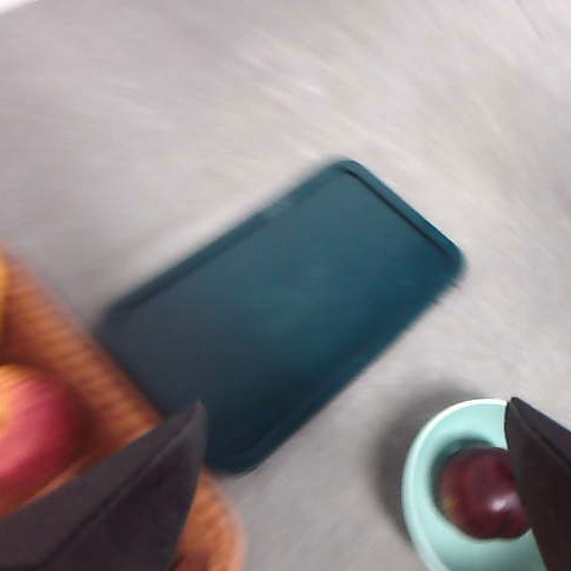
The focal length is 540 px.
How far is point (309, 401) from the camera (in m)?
0.39
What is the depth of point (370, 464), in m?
0.38
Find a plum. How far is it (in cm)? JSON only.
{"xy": [483, 495], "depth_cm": 32.2}
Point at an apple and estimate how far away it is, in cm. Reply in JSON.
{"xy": [16, 430], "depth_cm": 29.1}
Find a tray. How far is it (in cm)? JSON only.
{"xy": [282, 309], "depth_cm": 42.5}
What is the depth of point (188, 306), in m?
0.42
